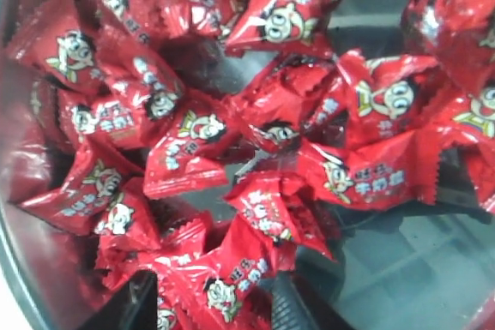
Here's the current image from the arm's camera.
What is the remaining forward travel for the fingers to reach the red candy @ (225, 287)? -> 1.9 cm
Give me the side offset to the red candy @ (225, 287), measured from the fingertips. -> right by 0.3 cm
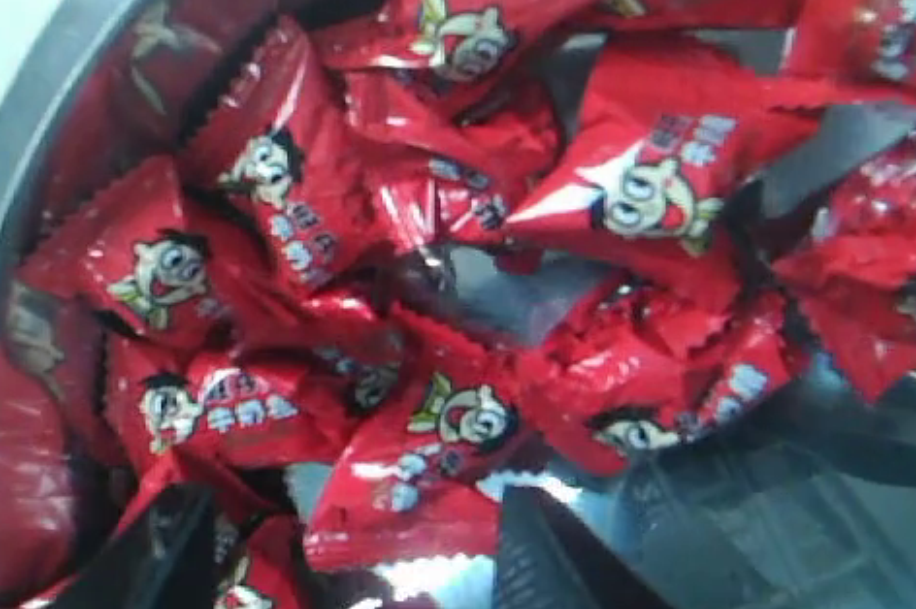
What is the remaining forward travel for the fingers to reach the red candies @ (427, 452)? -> 1.6 cm
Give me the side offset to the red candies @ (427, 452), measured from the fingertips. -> right by 1.0 cm
